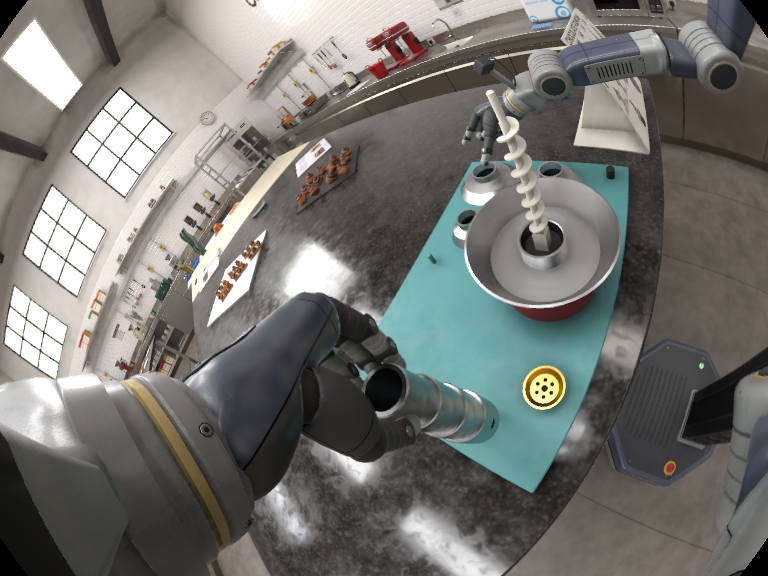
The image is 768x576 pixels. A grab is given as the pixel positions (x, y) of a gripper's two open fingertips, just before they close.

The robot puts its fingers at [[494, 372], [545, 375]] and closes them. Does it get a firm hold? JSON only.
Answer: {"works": false, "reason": "finger_hits_object"}

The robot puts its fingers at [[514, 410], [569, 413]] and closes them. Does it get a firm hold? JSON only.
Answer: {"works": false, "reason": "slips"}

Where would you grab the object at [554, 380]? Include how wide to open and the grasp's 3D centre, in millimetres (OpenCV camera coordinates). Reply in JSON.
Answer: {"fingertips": [[518, 401], [570, 377]], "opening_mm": 79, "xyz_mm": [215, 136, 307]}

